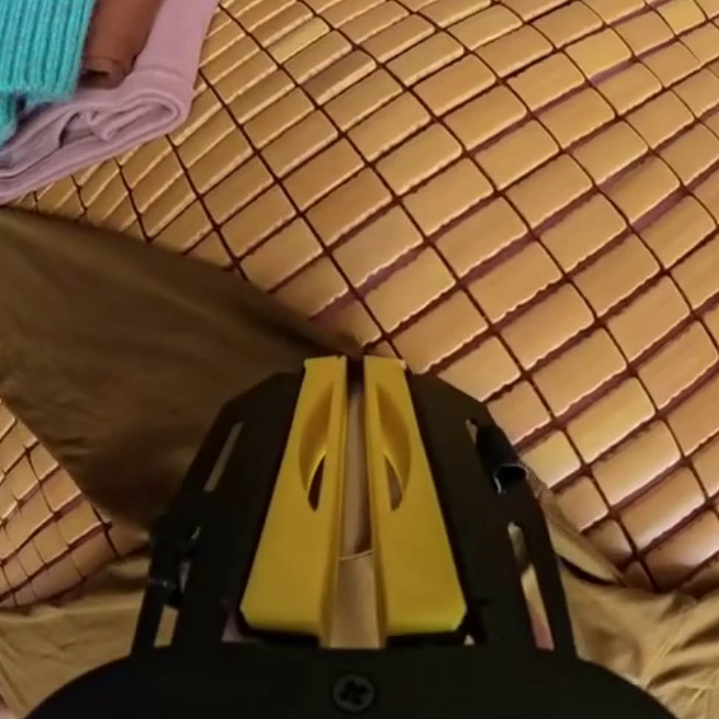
Pixel (677, 179) — depth, in mm?
Around 216 mm.
Compare pixel (140, 135) with pixel (588, 301): which one is closer to the camera?
Pixel (588, 301).
Kindly provide the distance between pixel (571, 565) and pixel (648, 79). Report lengths in mm.
Around 329 mm.
What depth does the camera see pixel (350, 271) at, in mm?
Around 261 mm.
